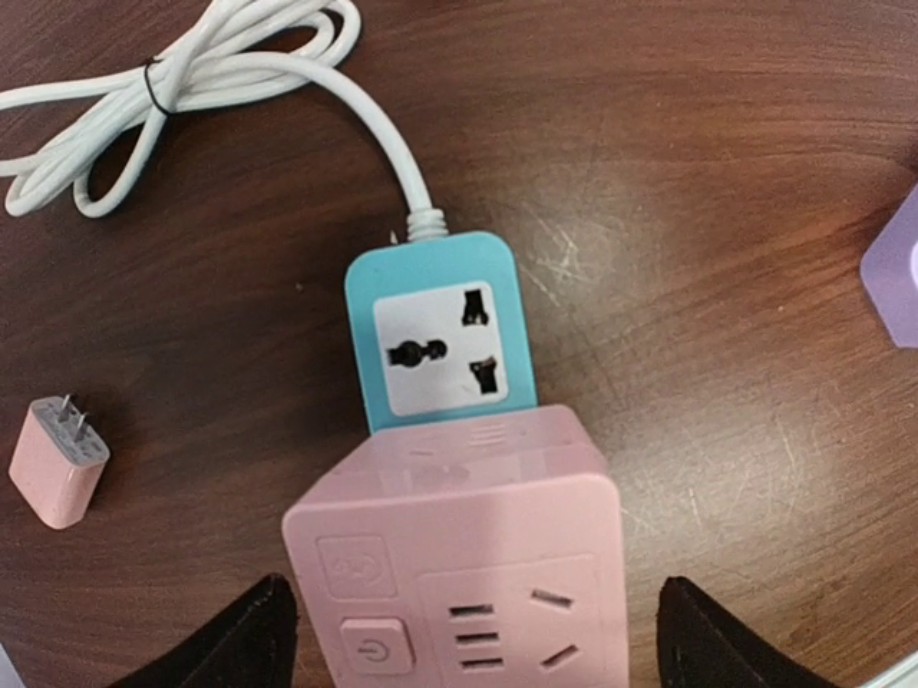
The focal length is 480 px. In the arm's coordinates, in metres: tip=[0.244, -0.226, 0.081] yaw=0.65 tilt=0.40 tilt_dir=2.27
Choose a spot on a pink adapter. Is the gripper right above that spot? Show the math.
Pink adapter: at (456, 558)
Where the gripper would land: (476, 608)
Error right in the picture ≈ -0.003 m
Error up in the picture ≈ 0.020 m
Picture right, in the arm's axes = (cos(yaw), sin(yaw)) = (cos(0.65), sin(0.65)) = (0.796, 0.605)
Picture up, in the arm's axes = (-sin(yaw), cos(yaw)) = (-0.605, 0.796)
Move = error right × picture right + error up × picture up = -0.003 × (0.796, 0.605) + 0.020 × (-0.605, 0.796) = (-0.014, 0.014) m
Target = tip + move = (0.244, -0.226) + (-0.014, 0.014) = (0.230, -0.212) m
Length of the move = √((-0.014)² + 0.014²) = 0.01980 m
Lined up (within 0.02 m)? 0.01980 < 0.02, so yes
